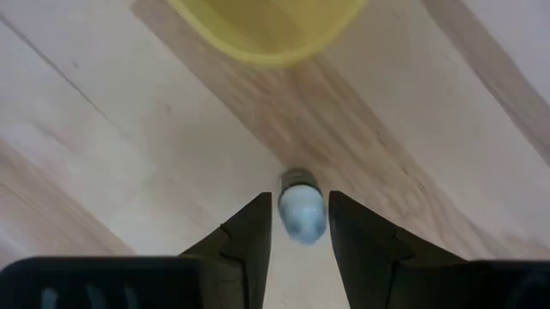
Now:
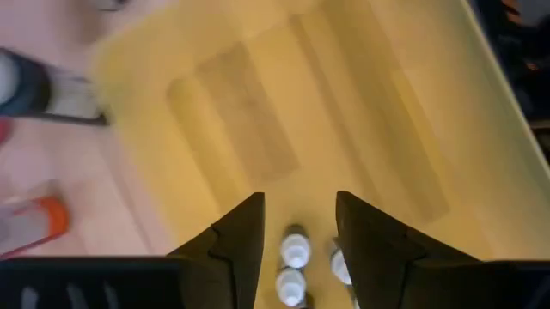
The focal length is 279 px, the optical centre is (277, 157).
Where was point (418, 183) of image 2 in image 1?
out of view
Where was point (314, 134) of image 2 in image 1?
out of view
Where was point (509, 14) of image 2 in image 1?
out of view
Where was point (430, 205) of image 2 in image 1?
out of view
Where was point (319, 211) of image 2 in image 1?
out of view
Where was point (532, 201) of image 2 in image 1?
out of view
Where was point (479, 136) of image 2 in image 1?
out of view
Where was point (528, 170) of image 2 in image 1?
out of view
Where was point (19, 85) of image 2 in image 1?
out of view
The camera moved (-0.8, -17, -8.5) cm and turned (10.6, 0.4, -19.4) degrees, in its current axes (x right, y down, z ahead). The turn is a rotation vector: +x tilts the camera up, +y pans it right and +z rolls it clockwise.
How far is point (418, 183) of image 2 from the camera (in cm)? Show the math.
In image 1: out of view, so can't triangulate
Estimated depth ≈ 20.3 cm
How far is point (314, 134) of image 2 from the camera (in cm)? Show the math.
In image 1: out of view, so can't triangulate
Estimated depth ≈ 20.4 cm
